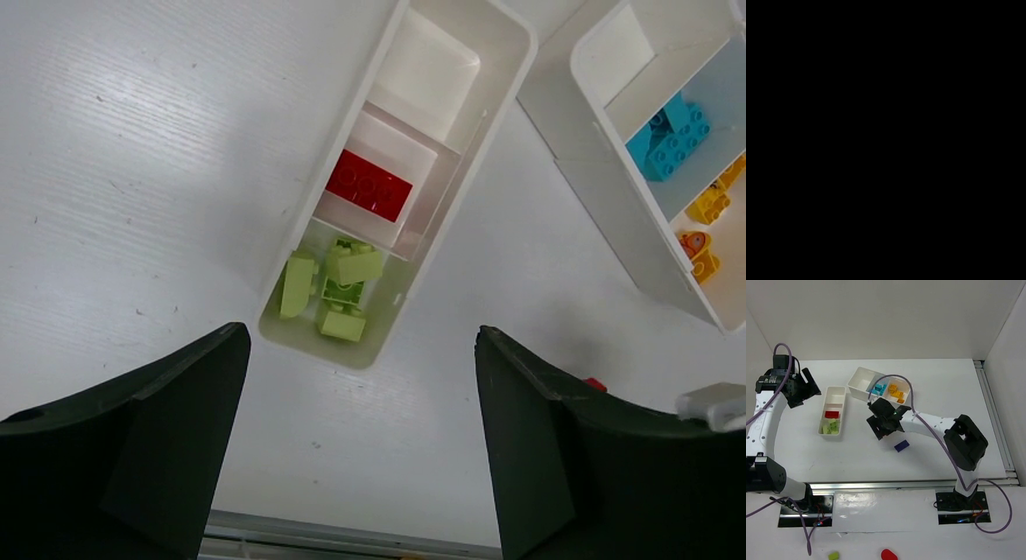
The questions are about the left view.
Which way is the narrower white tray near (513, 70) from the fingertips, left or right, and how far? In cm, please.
right 10.0 cm

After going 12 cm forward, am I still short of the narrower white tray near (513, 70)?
yes

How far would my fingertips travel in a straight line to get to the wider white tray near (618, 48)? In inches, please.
14.9 in

